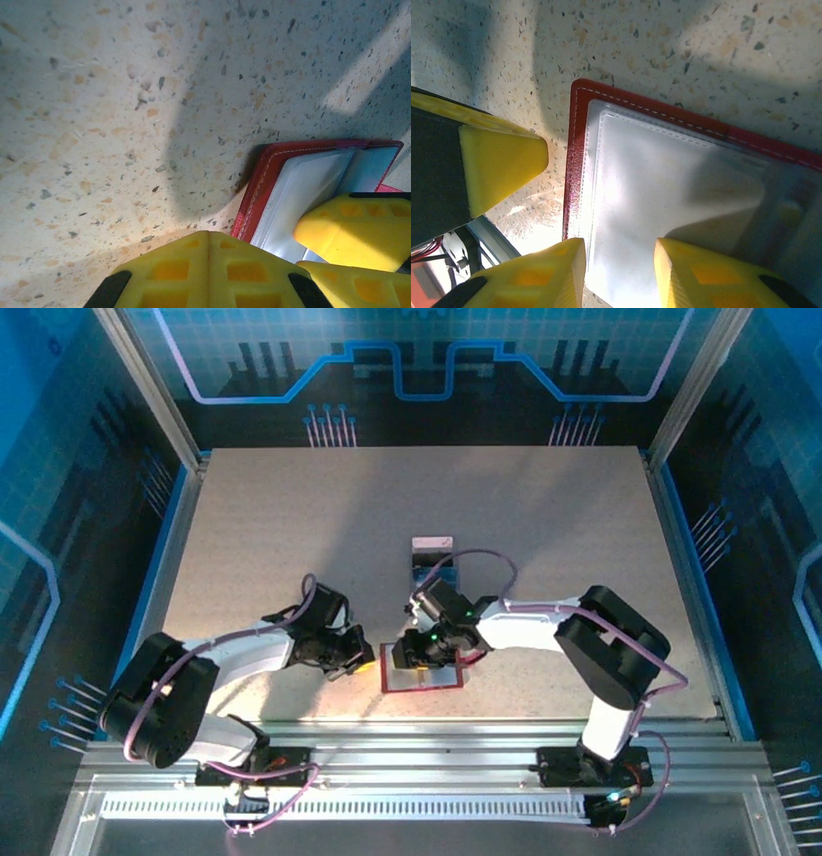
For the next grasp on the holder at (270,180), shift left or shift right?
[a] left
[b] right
b
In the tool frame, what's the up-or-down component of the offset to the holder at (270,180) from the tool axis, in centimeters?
up: 1.7 centimeters
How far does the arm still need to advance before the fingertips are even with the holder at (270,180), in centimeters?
1.8 centimeters
